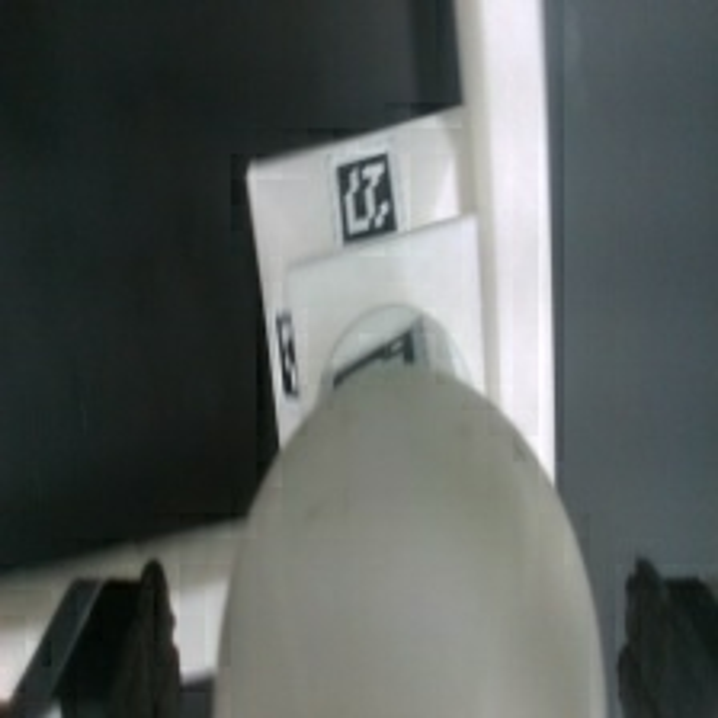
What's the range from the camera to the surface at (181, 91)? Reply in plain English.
Roughly 193 mm.
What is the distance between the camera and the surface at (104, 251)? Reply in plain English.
199 mm from the camera.
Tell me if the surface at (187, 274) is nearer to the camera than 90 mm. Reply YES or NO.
NO
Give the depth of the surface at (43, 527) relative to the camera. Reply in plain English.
Close to 211 mm.
